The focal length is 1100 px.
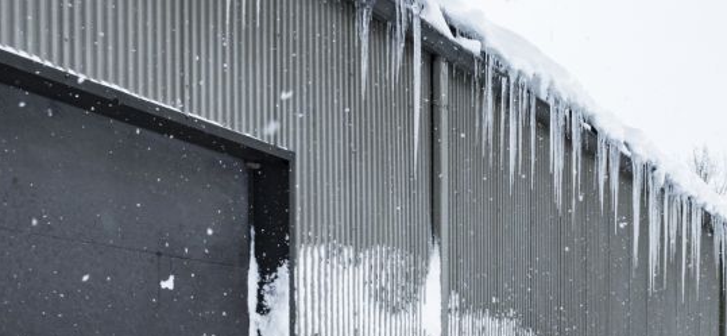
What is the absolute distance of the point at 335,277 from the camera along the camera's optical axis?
6.51 metres

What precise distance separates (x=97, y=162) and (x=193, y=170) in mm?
754

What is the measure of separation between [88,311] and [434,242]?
11.0 feet

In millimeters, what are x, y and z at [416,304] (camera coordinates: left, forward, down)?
(-365, 7585, 941)

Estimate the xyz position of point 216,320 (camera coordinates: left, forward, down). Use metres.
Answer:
(0.78, 5.94, 0.82)

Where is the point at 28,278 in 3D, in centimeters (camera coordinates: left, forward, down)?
(139, 469, 46)

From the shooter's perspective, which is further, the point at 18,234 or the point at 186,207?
the point at 186,207

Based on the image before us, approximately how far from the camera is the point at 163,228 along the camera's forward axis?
558cm

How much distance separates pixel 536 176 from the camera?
1009 centimetres

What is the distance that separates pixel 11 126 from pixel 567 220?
706cm

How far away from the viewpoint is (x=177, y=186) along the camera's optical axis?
5.69 metres

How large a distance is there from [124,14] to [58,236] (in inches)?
39.6

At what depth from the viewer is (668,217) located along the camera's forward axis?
14.6 meters

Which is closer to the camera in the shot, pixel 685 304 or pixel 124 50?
pixel 124 50

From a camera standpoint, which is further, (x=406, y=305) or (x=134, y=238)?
(x=406, y=305)

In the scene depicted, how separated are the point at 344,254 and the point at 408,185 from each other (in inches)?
42.7

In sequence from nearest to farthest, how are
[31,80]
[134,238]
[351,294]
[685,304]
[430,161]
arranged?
[31,80] < [134,238] < [351,294] < [430,161] < [685,304]

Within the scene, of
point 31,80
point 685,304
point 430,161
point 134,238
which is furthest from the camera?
point 685,304

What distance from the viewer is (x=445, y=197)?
8061 millimetres

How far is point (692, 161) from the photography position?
164 ft

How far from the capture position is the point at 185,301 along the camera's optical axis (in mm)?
5721

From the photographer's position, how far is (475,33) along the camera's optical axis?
830cm

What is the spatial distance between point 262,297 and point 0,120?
2113 mm
